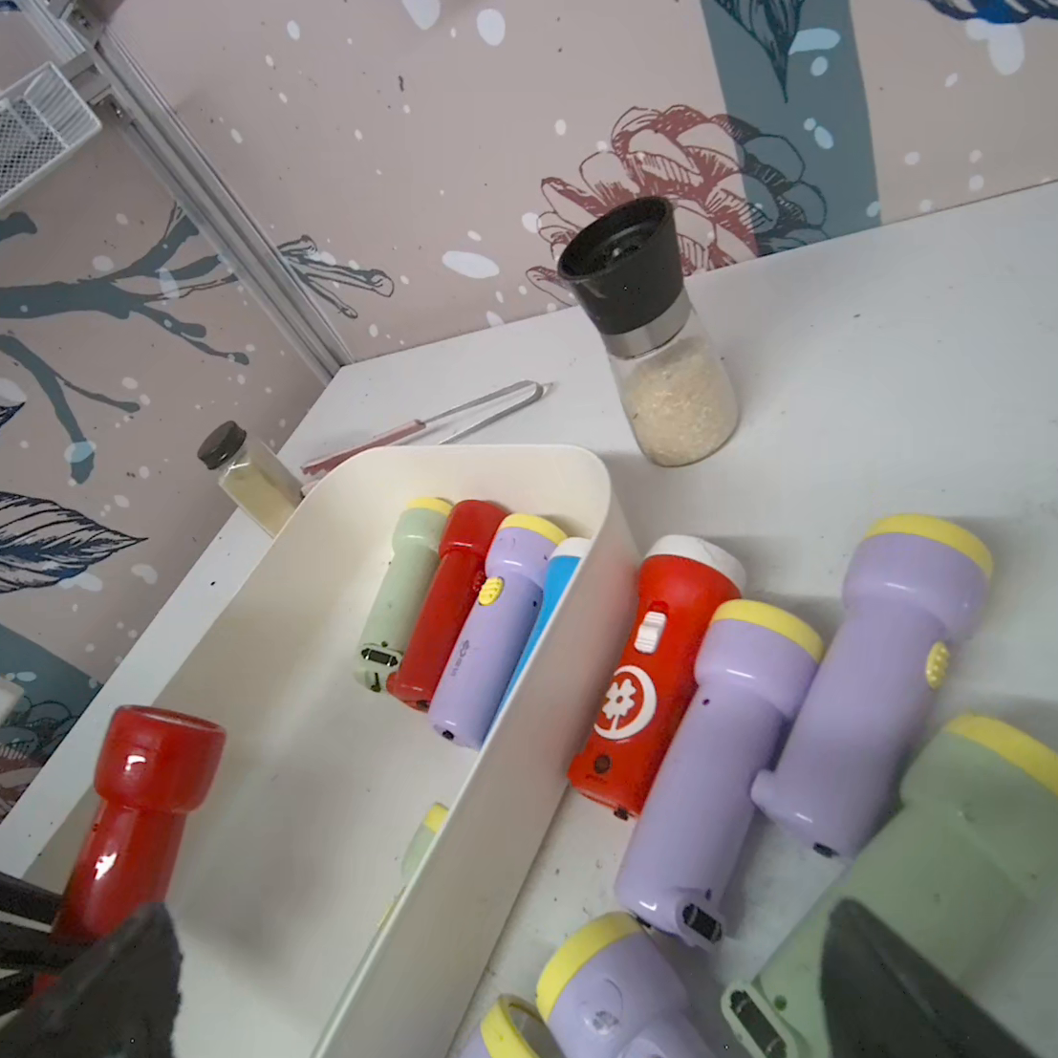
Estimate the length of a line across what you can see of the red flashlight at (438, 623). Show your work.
Actual size ~ 12.2 cm
Edge pixels: (408, 704), (484, 501)
Size in the image = sqrt((484 - 408)**2 + (704 - 501)**2) = 217 px
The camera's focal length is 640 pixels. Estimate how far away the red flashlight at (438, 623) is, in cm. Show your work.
Distance from the camera = focal length * actual size / size in the image = 640 * 12.2 / 217 = 36.0 cm
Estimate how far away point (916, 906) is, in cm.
18.3
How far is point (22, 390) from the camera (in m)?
0.62
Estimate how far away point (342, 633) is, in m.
0.47
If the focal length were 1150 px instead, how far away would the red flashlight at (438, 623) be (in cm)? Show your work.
Distance from the camera = focal length * actual size / size in the image = 1150 * 12.2 / 217 = 64.7 cm
